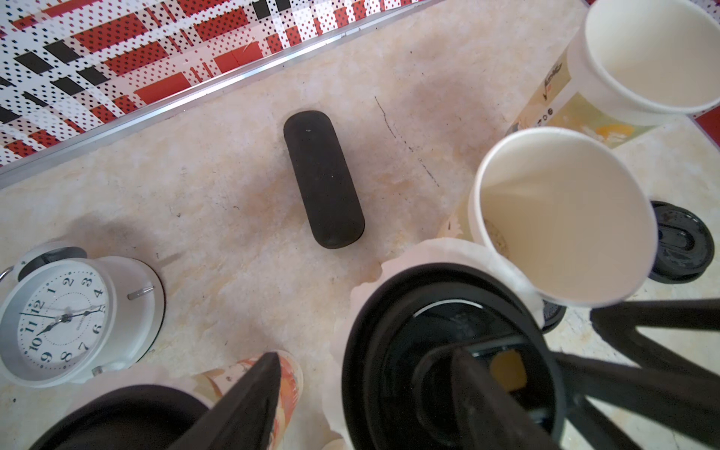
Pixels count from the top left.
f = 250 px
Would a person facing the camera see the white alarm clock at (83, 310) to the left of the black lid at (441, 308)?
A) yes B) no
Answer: B)
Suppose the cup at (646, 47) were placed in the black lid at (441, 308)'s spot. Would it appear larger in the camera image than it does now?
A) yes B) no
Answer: A)
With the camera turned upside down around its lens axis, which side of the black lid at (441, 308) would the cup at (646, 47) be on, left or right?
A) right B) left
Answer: B)
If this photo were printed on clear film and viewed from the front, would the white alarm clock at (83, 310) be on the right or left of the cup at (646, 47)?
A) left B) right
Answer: A)
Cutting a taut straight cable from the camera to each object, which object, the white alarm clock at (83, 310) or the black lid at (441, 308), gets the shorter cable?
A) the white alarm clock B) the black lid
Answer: B)
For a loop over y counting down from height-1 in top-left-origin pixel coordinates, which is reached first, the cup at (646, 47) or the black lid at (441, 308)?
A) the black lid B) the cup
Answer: A)
